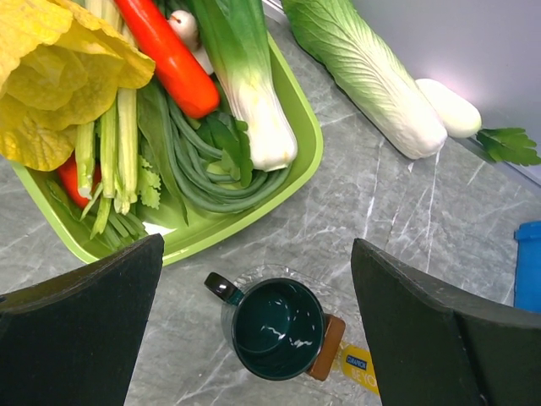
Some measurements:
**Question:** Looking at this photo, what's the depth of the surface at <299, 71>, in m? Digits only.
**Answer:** 0.473

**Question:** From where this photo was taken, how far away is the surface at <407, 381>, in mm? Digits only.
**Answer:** 88

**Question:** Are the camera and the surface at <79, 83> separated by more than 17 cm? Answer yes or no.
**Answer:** Yes

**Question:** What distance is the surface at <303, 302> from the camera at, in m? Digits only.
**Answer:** 0.331

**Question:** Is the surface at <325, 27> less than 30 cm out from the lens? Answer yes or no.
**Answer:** No

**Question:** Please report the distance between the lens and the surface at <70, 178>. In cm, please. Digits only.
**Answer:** 31.0

